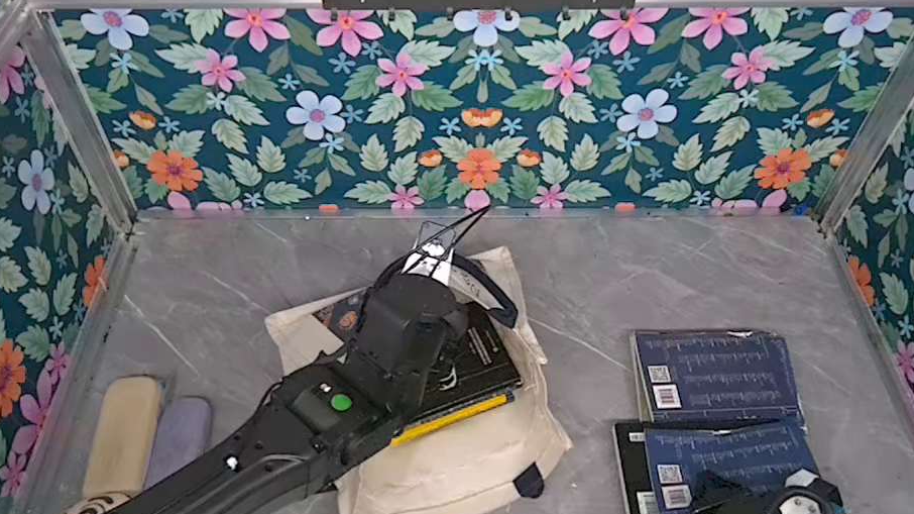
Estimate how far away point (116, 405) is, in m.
0.962
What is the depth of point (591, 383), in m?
1.026
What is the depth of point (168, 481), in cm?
49.1
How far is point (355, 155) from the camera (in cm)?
117.9
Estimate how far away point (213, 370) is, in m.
1.046
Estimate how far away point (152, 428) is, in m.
0.945
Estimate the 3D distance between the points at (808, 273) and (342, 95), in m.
0.772
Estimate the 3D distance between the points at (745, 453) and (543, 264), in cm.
42.5
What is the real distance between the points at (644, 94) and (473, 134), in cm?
26.2
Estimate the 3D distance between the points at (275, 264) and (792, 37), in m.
0.821
